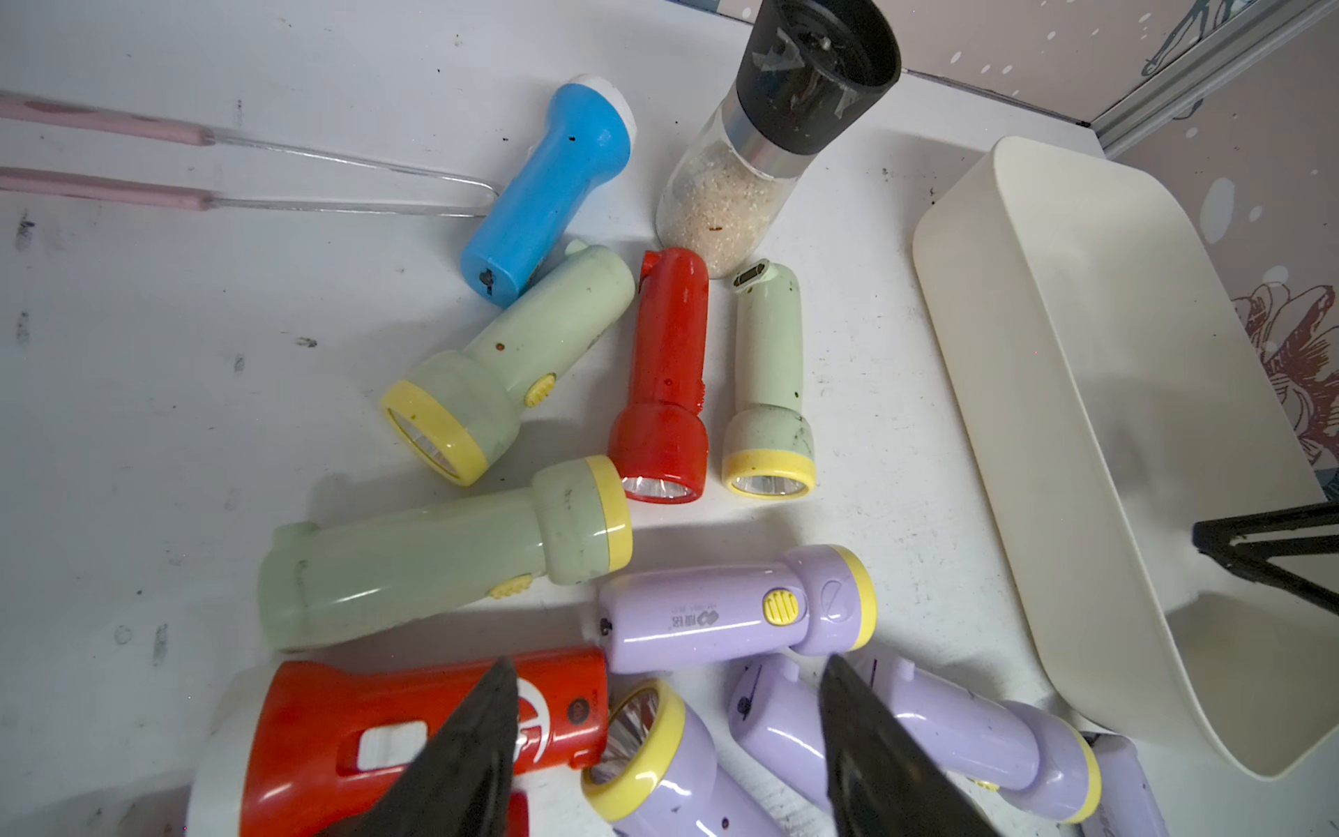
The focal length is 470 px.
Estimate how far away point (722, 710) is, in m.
0.22
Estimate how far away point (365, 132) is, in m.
0.23
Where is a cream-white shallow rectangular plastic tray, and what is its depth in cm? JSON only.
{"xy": [1132, 434], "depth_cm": 40.6}
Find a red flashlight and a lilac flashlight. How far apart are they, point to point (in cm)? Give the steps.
Red flashlight: at (657, 440), depth ≈ 19.9 cm
Lilac flashlight: at (704, 614), depth ≈ 18.7 cm
Offset in the image plane ≈ 6.7 cm
Depth offset = 19.9 - 18.7 = 1.2 cm
Distance = √(offset in the image plane² + depth offset²) = √(6.7² + 1.2²) = 6.8 cm
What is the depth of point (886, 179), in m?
0.38
